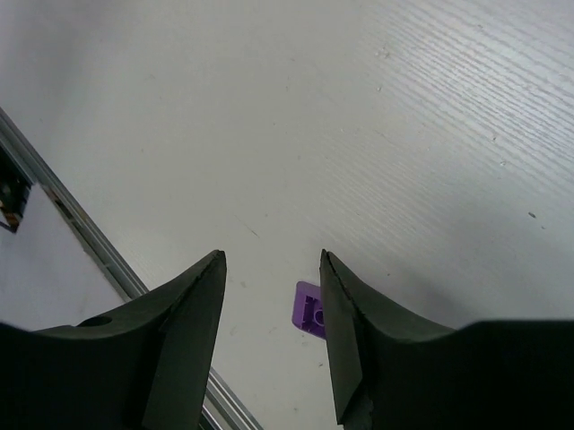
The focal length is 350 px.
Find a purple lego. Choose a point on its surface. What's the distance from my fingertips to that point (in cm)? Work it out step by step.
Where the fingertips would meet: at (272, 259), depth ≈ 14.9 cm
Purple lego: at (308, 308), depth ≈ 27.5 cm
Forward = object depth - fingertip depth = 27.5 - 14.9 = 12.6 cm
Right of the fingertips ≈ 2.3 cm
Down from the fingertips ≈ 5.2 cm
Distance = sqrt(forward^2 + right^2 + down^2) = sqrt(12.6^2 + 2.3^2 + 5.2^2) = 13.8 cm
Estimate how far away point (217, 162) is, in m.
0.33
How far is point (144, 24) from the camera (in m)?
0.36
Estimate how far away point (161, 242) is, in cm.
38.9
